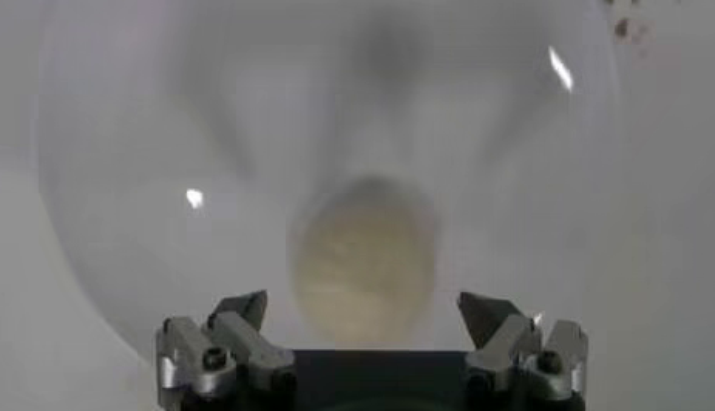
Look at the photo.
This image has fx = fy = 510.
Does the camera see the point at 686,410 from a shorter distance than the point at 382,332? Nope
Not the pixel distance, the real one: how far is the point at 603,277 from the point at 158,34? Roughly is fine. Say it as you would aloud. Thirty-one centimetres
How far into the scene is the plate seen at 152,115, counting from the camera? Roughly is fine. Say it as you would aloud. Twenty-seven centimetres
